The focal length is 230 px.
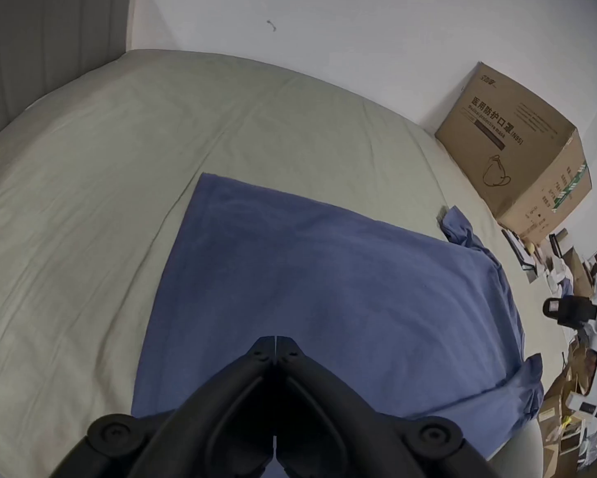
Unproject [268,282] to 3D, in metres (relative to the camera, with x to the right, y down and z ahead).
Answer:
(-0.028, 0.041, 0.217)

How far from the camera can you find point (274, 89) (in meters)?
0.550

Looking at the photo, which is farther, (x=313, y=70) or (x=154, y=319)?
(x=313, y=70)

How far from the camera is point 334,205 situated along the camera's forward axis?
315mm

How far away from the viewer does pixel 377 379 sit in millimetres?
192

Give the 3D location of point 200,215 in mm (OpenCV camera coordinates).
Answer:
(-104, -25, 232)

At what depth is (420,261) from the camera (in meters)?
0.308

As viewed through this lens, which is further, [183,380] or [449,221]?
[449,221]

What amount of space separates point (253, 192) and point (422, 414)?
32.1cm

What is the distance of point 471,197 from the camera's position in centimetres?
64.5

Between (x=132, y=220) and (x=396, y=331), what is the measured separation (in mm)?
305

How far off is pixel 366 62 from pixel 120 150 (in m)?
0.966

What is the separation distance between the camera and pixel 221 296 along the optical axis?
0.625ft

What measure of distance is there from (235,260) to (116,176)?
18.8cm

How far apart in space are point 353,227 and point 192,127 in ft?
0.965

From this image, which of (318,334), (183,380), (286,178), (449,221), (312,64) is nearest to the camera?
(183,380)

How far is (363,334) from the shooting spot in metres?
0.217

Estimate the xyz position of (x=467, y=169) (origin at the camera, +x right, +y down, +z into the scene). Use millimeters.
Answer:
(736, -292, 818)

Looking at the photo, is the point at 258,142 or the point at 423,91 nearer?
the point at 258,142

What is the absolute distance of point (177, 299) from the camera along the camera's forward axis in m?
0.173

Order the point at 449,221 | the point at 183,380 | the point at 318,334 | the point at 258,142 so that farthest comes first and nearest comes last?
1. the point at 449,221
2. the point at 258,142
3. the point at 318,334
4. the point at 183,380

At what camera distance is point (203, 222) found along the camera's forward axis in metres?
0.227

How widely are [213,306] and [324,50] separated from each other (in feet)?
3.256
